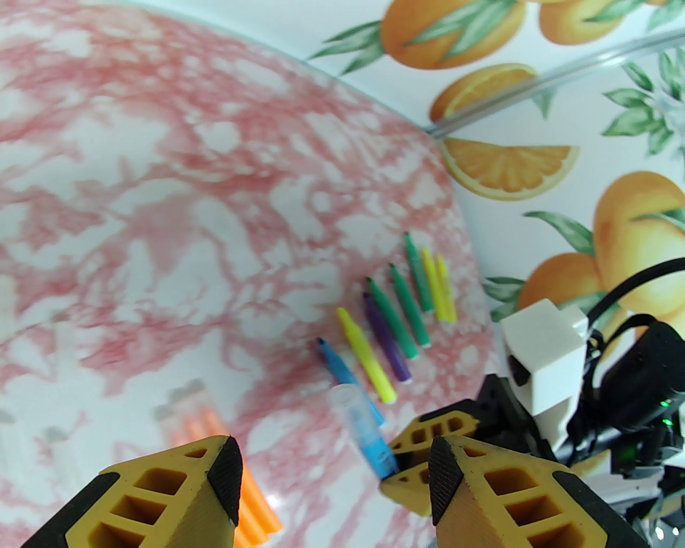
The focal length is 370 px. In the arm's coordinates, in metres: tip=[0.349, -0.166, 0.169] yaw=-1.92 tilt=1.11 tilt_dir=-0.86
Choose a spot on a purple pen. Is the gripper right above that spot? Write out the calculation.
Purple pen: at (381, 329)
Spot straight below the gripper: (138, 421)
Offset right in the image ≈ 0.253 m
Offset up in the image ≈ 0.111 m
Image right, in the arm's axes = (cos(yaw), sin(yaw)) = (cos(-1.92), sin(-1.92)) = (-0.342, -0.940)
Image up, in the arm's axes = (-sin(yaw), cos(yaw)) = (0.940, -0.342)
Move = offset right × image right + offset up × image up = 0.253 × (-0.342, -0.940) + 0.111 × (0.940, -0.342) = (0.018, -0.276) m
Target = tip + move = (0.349, -0.166) + (0.018, -0.276) = (0.367, -0.442) m
Distance to move = √(0.018² + (-0.276)²) = 0.277 m
Lined up (within 0.02 m)? 0.277 ≥ 0.02, so no
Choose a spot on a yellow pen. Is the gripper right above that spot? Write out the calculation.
Yellow pen: at (360, 345)
Spot straight below the gripper: (138, 421)
Offset right in the image ≈ 0.210 m
Offset up in the image ≈ 0.087 m
Image right, in the arm's axes = (cos(yaw), sin(yaw)) = (cos(-1.92), sin(-1.92)) = (-0.342, -0.940)
Image up, in the arm's axes = (-sin(yaw), cos(yaw)) = (0.940, -0.342)
Move = offset right × image right + offset up × image up = 0.210 × (-0.342, -0.940) + 0.087 × (0.940, -0.342) = (0.010, -0.227) m
Target = tip + move = (0.349, -0.166) + (0.010, -0.227) = (0.359, -0.393) m
Distance to move = √(0.010² + (-0.227)²) = 0.227 m
Lined up (within 0.02 m)? 0.227 ≥ 0.02, so no
